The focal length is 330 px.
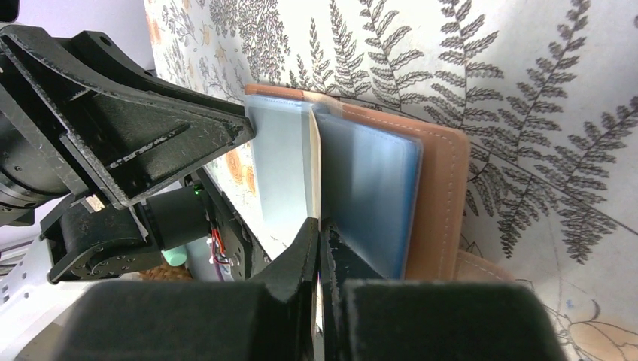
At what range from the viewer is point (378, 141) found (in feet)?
0.38

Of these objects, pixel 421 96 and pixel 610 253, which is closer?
pixel 610 253

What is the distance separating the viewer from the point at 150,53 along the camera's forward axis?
1.715 feet

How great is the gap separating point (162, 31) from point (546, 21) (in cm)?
39.1

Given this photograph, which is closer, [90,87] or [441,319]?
[441,319]

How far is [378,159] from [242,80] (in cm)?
14.7

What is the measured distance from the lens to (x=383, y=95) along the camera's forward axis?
127mm

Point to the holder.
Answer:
[440,195]

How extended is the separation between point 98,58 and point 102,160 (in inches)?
2.75

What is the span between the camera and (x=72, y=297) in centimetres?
31.6

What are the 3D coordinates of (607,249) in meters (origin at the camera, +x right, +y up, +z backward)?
(0.072, -0.016, -0.081)

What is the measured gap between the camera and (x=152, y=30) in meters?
0.40

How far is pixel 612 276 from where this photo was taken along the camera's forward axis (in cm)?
8.2

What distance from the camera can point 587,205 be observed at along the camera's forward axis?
82 millimetres

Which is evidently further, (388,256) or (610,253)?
(388,256)

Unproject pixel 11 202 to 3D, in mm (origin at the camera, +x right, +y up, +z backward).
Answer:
(-193, -12, -201)

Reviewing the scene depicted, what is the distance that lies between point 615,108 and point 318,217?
0.11 metres

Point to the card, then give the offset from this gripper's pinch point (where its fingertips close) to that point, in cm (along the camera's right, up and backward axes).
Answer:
(314, 173), offset (-0.3, 2.3, -0.4)

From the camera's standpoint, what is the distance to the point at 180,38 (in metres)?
0.32
